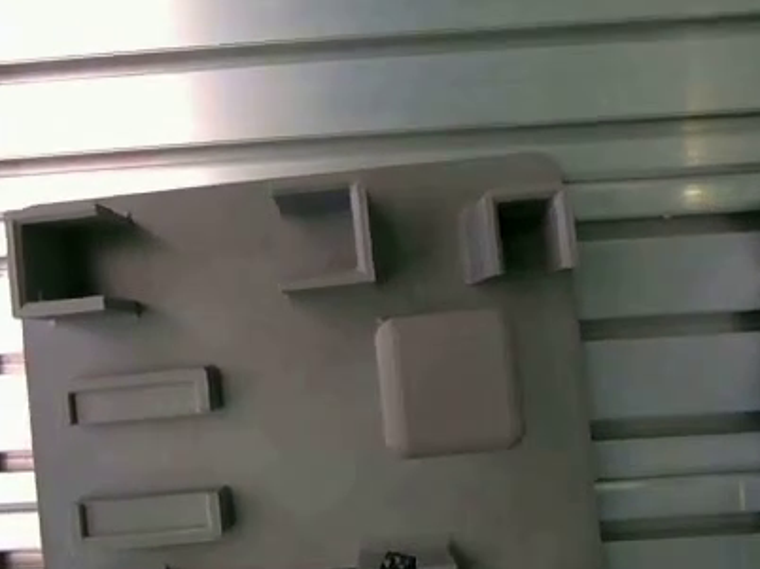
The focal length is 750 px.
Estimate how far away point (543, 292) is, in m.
0.291
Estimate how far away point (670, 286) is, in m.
0.294
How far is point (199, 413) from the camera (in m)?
0.282
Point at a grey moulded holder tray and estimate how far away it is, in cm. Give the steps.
Pixel: (53, 241)
Opposite edges: (69, 203), (76, 314)
Size in the image = √((76 - 69)² + (314 - 203)²) = 111 px
Actual size ≈ 3.9 cm
Distance = focal length · actual size / size in the image = 750 · 3.9 / 111 = 26.4 cm
